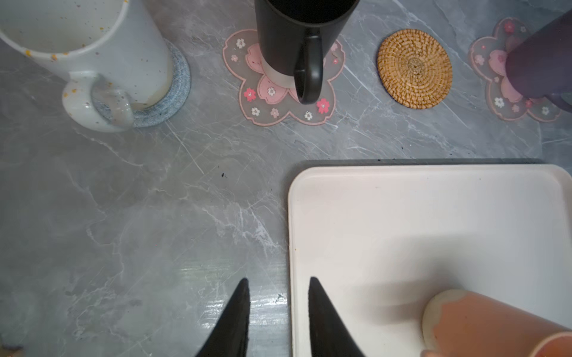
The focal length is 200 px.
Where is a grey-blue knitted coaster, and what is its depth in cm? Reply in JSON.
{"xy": [150, 117], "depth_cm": 22.4}
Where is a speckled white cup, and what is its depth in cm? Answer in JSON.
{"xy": [58, 29], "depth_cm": 17.7}
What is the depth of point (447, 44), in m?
0.285
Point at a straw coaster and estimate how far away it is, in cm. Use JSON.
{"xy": [414, 63], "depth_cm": 26.9}
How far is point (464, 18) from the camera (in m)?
0.293
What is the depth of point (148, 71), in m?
0.180
